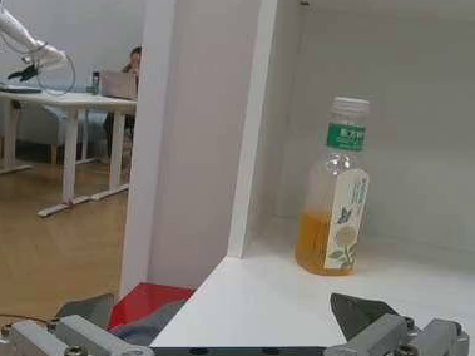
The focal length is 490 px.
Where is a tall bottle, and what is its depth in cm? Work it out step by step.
Location: (331, 216)
Opposite edges: (321, 273), (353, 98)
Span in pixels = √((353 − 321)² + (273 − 98)²) = 178 px
True span ≈ 20.1 cm
Depth = focal length × true span ÷ span in pixels = 490 × 20.1 ÷ 178 = 55.3 cm
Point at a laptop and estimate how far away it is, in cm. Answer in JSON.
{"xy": [117, 84], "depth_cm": 441.1}
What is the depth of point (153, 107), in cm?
85.1
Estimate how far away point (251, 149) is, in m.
0.56
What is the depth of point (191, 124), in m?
0.85
